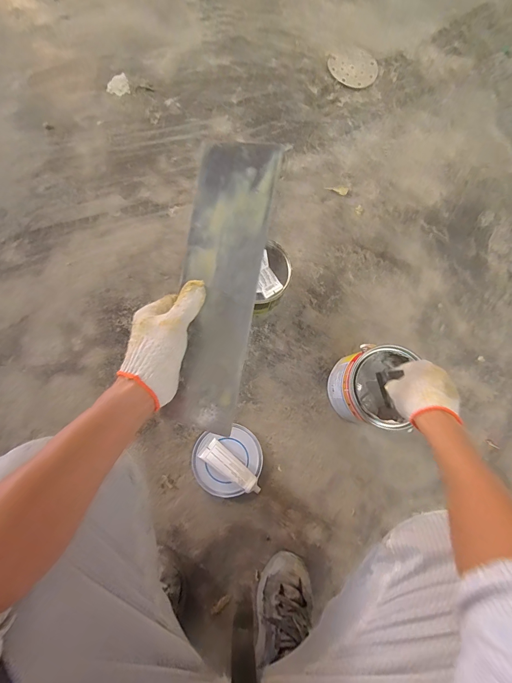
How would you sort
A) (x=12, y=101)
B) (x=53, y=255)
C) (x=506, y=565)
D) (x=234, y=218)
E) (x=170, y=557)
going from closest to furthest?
(x=506, y=565), (x=234, y=218), (x=170, y=557), (x=53, y=255), (x=12, y=101)

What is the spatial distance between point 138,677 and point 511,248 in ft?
3.612

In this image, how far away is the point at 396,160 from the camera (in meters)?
0.832

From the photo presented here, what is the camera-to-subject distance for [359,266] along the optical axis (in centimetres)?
77.3

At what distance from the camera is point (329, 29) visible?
893mm

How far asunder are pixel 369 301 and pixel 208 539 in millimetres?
653

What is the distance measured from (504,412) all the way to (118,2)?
1534mm

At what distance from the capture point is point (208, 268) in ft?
1.207

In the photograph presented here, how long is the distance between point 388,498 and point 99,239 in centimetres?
92.5

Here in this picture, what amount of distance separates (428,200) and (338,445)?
678 millimetres

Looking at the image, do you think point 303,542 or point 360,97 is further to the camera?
point 360,97

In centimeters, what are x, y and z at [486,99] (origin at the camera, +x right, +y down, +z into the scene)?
(65.9, -69.1, 87.1)

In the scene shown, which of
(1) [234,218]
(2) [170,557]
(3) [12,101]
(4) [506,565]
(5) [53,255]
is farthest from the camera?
(3) [12,101]

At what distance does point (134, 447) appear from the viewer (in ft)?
2.237

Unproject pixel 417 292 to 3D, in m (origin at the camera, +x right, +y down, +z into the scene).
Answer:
(0.408, -0.124, 0.770)

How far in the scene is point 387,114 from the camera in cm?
85.4

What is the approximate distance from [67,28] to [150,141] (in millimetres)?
466

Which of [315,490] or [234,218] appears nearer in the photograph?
[234,218]

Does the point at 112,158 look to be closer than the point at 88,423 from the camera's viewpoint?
No

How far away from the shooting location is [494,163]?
83.3 centimetres

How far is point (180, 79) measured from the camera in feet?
2.783

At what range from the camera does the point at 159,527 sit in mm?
629

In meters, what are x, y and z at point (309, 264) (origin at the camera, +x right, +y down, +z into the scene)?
(0.136, -0.195, 0.770)
